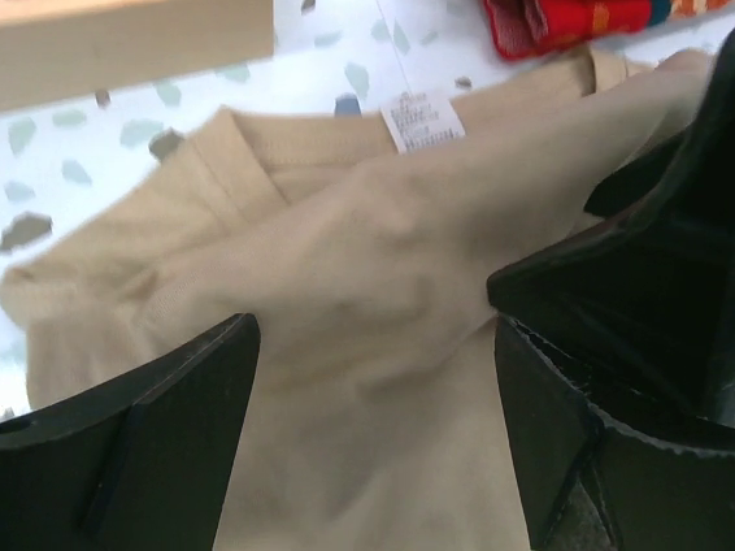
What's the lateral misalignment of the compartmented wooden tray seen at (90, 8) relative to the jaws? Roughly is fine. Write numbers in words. Left by nine centimetres.
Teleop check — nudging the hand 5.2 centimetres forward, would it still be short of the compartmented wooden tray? Yes.
